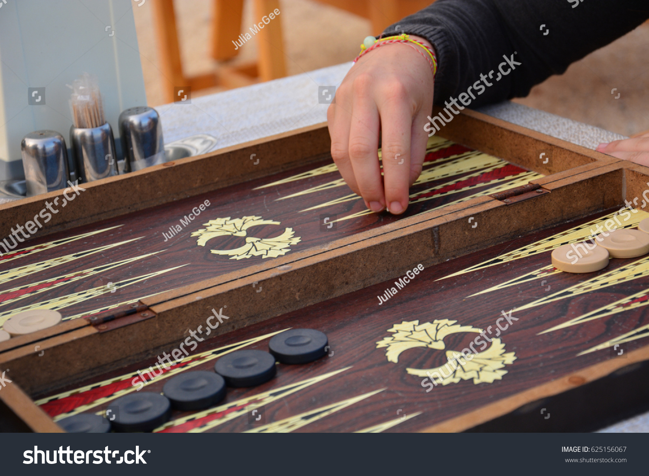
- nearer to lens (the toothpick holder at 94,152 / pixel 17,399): Pixel 17,399
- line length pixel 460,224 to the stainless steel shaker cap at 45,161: 37.9 cm
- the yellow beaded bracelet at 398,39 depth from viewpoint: 99.3 cm
